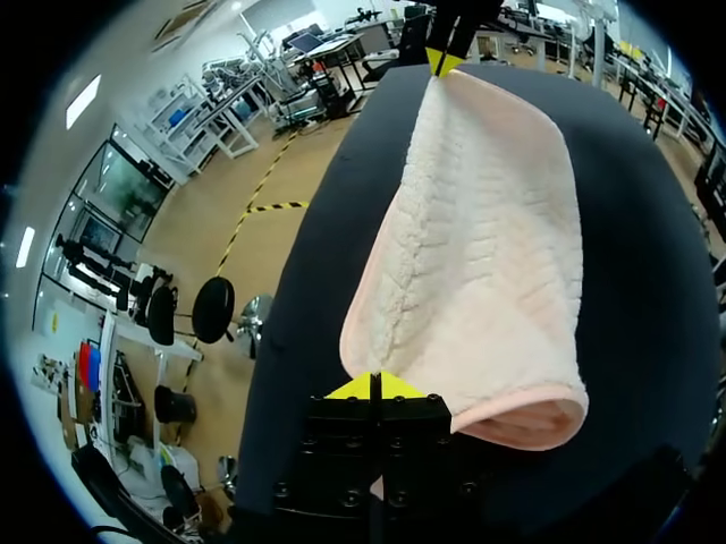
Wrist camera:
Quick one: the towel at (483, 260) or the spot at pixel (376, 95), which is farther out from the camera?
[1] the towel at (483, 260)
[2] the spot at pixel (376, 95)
2

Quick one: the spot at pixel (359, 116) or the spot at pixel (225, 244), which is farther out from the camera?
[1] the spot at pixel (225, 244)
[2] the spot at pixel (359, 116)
1

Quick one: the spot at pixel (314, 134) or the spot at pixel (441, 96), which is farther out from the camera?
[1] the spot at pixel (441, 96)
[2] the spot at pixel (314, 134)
2

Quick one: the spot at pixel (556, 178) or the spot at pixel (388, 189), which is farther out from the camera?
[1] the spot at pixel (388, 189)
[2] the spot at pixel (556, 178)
1

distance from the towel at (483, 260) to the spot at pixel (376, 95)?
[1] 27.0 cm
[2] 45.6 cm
2

